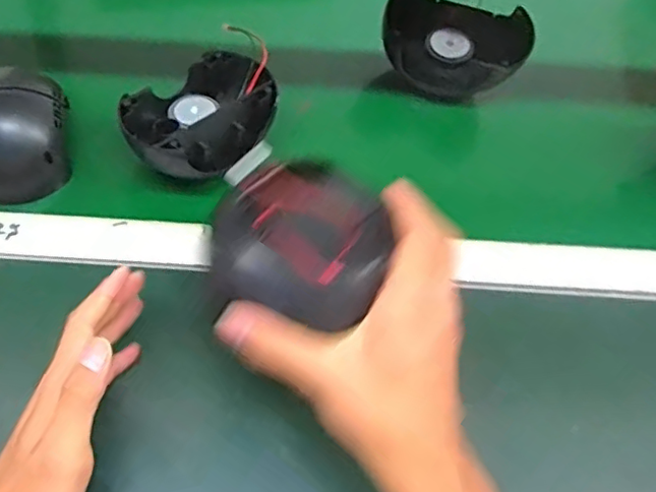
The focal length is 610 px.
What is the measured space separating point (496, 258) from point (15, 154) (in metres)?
0.404

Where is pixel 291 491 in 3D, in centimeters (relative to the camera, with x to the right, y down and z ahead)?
(-2.6, 15.7, 39.7)

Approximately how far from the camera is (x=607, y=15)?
2.708ft

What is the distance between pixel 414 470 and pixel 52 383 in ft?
0.657

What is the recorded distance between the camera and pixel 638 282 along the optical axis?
0.548 metres

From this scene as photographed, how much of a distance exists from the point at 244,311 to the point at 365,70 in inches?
15.18

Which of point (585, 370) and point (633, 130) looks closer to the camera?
point (585, 370)

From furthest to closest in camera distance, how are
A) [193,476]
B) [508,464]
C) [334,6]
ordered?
1. [334,6]
2. [508,464]
3. [193,476]

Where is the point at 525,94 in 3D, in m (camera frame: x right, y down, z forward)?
(0.200, -0.161, 0.695)

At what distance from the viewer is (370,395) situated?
0.339m

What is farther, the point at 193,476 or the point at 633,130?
the point at 633,130

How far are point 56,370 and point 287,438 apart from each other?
163 mm

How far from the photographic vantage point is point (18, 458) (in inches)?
12.01

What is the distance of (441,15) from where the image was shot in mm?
611

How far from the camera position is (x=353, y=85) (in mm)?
659

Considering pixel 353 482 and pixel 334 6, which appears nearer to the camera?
pixel 353 482

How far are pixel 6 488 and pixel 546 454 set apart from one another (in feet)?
1.186

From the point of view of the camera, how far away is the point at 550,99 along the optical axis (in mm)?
691

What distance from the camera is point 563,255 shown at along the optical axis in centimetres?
54.9

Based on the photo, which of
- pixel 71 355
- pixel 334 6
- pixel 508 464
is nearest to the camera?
pixel 71 355

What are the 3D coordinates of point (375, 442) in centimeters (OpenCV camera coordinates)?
(2.2, 10.4, 33.6)

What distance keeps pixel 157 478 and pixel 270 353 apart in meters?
0.127

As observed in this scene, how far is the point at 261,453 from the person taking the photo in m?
0.406
